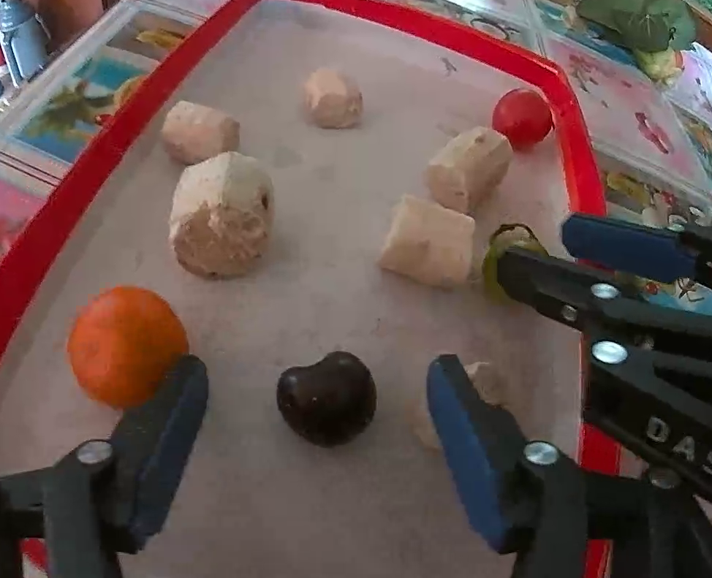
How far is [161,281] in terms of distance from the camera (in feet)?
0.479

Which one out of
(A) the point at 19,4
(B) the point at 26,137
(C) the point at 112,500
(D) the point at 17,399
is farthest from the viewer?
(A) the point at 19,4

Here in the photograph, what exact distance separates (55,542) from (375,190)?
0.169 metres

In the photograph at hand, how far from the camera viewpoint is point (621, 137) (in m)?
0.264

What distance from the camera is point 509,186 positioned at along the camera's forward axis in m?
0.207

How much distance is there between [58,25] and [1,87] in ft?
1.004

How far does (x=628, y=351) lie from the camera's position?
0.279 ft

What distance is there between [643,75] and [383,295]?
1.272 ft

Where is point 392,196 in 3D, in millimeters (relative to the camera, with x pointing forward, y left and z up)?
(187, -16, 39)

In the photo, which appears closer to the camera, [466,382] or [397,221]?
[466,382]

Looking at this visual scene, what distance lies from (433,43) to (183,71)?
0.488ft

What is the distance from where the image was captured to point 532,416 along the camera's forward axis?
152 mm

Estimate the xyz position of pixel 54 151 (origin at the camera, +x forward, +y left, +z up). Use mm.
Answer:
(160, 133, 59)

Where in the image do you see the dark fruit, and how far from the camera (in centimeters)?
(326,397), 11.9 centimeters

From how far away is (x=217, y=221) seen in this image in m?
0.129

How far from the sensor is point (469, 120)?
0.226 metres

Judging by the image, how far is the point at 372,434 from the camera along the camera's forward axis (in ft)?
0.453

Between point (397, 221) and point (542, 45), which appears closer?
point (397, 221)
